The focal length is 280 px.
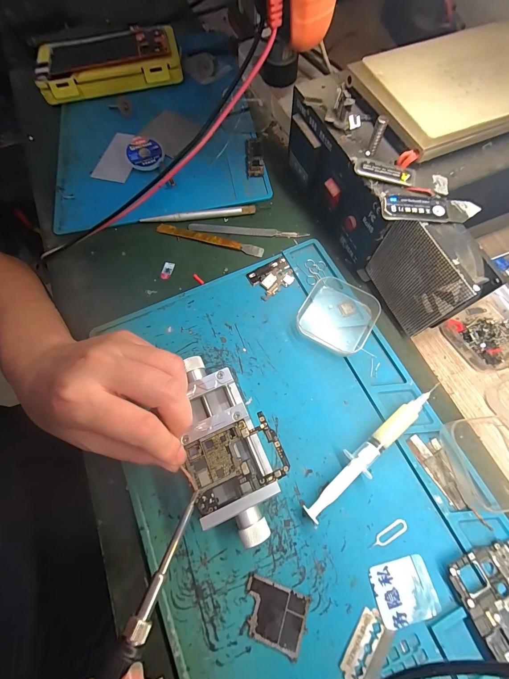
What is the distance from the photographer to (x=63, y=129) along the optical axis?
362 mm

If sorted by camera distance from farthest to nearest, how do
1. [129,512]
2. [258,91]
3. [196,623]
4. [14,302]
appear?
[258,91] → [14,302] → [129,512] → [196,623]

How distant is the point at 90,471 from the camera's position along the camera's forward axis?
0.732ft

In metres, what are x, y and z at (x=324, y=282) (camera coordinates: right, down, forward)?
(0.067, -0.054, 0.266)

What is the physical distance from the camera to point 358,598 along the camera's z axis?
19.3cm

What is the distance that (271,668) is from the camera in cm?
18.1

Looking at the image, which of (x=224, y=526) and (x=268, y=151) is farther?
(x=268, y=151)

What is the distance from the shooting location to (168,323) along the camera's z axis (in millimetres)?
271

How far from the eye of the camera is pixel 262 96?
36.7cm

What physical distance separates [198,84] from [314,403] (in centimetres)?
45.3

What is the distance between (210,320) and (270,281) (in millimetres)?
72

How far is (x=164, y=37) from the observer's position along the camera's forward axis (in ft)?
1.286

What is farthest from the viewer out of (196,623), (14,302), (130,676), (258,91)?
(258,91)

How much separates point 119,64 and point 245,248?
306 mm

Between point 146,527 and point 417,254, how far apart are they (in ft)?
0.944

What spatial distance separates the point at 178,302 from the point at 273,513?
20.2 centimetres

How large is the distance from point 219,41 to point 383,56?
31.3 cm

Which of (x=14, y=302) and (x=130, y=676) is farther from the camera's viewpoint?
(x=14, y=302)

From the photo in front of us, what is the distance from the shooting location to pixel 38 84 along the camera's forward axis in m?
0.364

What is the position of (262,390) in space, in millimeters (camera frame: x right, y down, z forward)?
(7, 45, 246)

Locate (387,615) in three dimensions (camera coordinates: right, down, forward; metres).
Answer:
(0.089, 0.185, 0.188)

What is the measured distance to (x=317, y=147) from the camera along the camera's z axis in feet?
0.827
